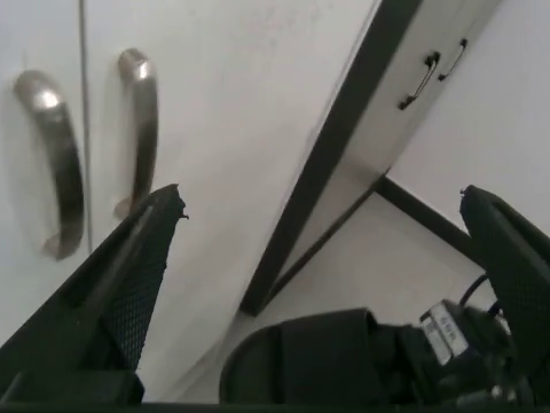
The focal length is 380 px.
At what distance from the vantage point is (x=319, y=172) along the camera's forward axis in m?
0.518

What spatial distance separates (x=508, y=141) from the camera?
38.25 inches

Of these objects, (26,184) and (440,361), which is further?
(440,361)

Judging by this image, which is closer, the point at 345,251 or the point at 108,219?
the point at 108,219

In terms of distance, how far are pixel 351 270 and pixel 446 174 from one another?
16.50 inches

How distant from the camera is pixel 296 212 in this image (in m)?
0.577

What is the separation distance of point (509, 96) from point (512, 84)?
0.106 feet

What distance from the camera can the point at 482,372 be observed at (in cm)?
21.9

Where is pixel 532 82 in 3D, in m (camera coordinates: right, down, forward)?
(0.636, -0.309, 0.876)

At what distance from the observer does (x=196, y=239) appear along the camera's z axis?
0.374 meters

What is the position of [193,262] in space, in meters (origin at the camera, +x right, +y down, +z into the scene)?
(-0.089, 0.060, 0.400)

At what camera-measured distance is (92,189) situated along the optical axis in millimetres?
221

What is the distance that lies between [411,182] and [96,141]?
1.121 m

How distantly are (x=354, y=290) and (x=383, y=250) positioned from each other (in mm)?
211

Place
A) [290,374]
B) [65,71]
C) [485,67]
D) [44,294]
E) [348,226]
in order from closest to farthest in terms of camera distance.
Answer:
[65,71] < [44,294] < [290,374] < [485,67] < [348,226]

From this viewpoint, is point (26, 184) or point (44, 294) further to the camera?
point (44, 294)

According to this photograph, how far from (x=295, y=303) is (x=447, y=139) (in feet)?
2.121

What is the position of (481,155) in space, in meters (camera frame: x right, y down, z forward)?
(0.591, -0.147, 1.025)

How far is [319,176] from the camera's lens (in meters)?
0.523

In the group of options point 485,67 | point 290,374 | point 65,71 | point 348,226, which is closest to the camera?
point 65,71

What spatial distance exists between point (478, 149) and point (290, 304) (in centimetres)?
68.7

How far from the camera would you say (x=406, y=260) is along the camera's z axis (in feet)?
3.847

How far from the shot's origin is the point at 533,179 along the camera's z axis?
3.222ft
